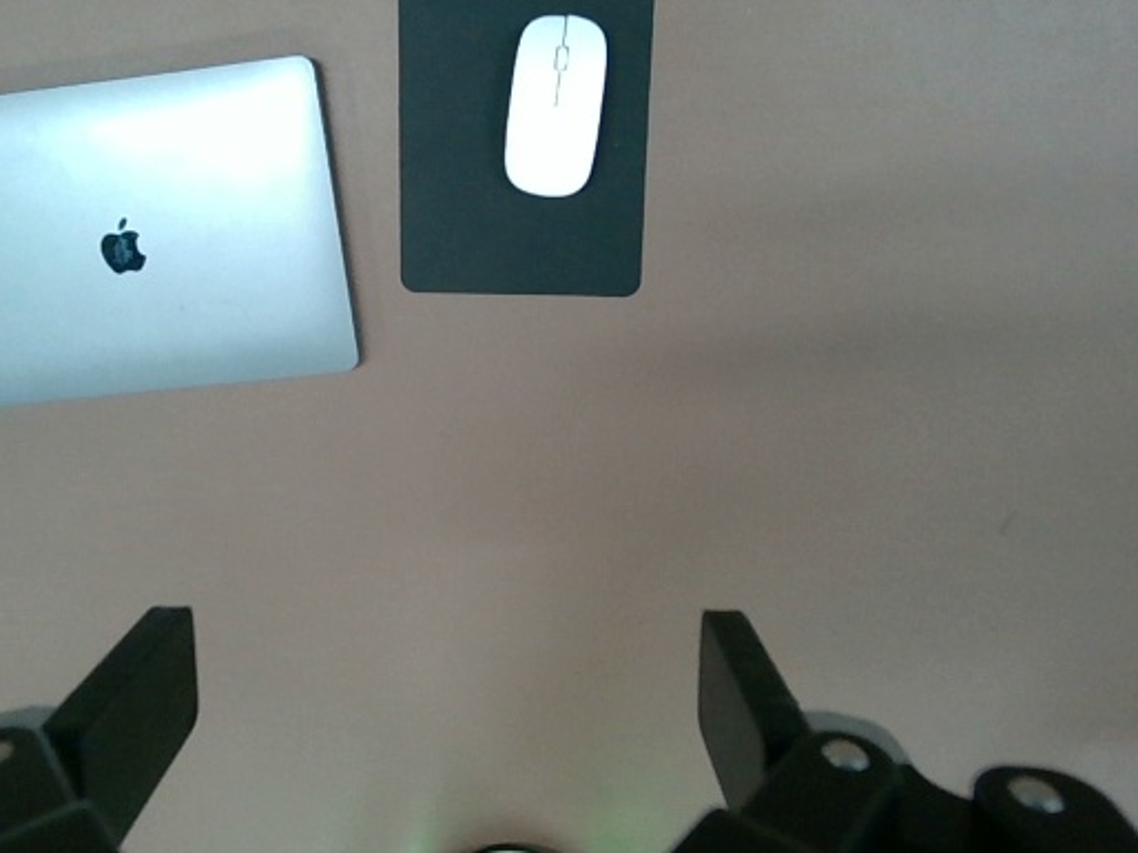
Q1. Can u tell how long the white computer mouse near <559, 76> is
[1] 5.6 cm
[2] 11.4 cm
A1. [2] 11.4 cm

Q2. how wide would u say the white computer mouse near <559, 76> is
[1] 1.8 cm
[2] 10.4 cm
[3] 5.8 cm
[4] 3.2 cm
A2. [3] 5.8 cm

